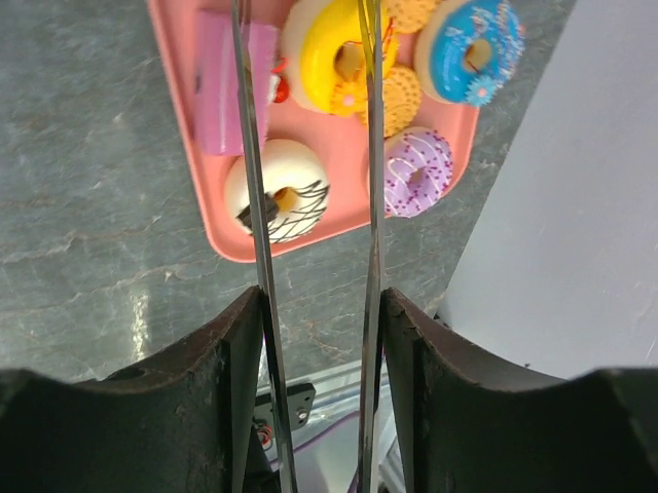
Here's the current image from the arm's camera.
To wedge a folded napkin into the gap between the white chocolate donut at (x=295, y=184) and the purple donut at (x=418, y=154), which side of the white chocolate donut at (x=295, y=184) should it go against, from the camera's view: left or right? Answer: right
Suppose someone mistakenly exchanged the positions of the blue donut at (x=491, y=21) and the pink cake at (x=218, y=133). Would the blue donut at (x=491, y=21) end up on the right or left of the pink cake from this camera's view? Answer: left
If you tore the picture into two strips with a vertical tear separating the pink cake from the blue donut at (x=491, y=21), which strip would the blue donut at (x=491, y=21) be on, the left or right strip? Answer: right
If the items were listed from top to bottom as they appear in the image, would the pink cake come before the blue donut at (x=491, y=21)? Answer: no
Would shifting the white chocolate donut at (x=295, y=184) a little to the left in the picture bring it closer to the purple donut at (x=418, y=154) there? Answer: no
